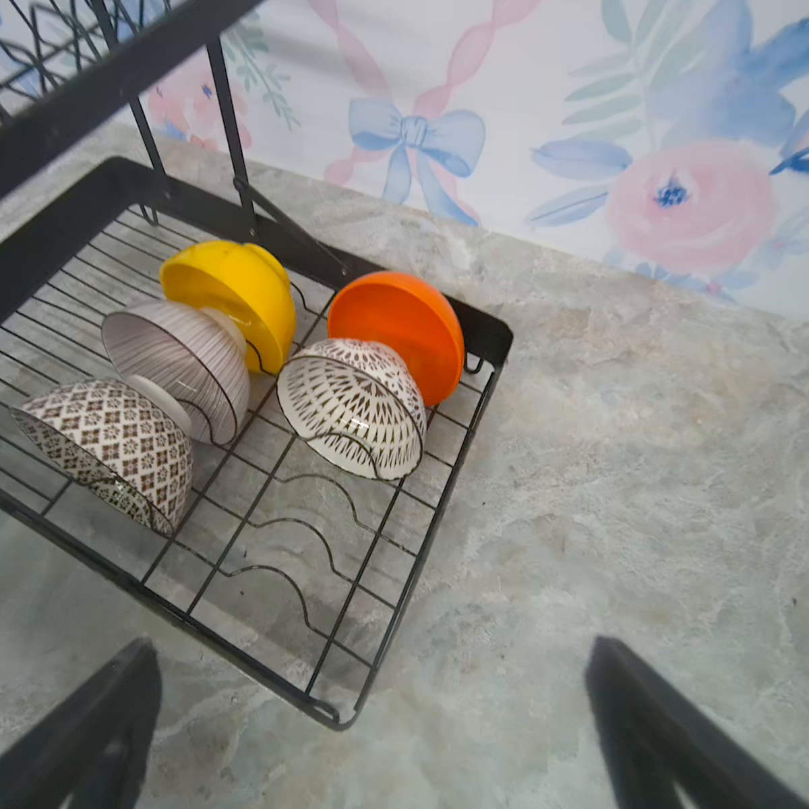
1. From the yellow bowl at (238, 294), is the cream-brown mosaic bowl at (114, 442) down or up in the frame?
down
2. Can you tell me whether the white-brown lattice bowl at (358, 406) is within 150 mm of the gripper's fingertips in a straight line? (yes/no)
no
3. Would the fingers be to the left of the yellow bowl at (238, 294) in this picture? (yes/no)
no
